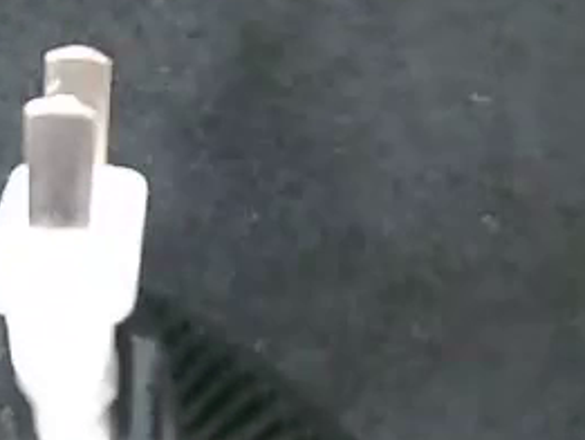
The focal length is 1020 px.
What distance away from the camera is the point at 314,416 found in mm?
108

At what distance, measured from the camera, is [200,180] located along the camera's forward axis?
139 millimetres

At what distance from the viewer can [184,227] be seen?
5.57 inches

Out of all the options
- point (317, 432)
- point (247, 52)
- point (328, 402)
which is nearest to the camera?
point (317, 432)

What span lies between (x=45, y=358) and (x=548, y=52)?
75mm

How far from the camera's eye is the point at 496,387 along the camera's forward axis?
0.159 m

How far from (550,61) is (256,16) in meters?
0.039

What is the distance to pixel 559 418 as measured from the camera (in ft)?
0.534

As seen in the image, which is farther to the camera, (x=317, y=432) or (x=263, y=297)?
(x=263, y=297)

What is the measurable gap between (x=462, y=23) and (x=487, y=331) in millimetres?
46

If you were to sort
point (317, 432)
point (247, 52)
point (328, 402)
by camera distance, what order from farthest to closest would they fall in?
1. point (328, 402)
2. point (247, 52)
3. point (317, 432)

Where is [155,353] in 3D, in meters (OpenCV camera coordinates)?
(-0.016, 0.016, 0.118)

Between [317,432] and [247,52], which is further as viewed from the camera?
[247,52]

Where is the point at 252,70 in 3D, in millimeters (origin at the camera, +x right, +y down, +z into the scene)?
(-5, -20, 133)

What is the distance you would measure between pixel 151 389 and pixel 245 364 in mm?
12

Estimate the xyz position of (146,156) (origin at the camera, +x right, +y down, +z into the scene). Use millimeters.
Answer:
(-20, -9, 136)

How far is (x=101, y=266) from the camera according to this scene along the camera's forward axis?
11.5cm

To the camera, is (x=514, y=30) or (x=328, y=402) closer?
(x=514, y=30)

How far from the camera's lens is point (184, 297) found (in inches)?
5.75

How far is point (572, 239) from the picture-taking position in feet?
0.492

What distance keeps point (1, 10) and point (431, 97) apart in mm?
57

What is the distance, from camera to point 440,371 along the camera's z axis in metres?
0.157
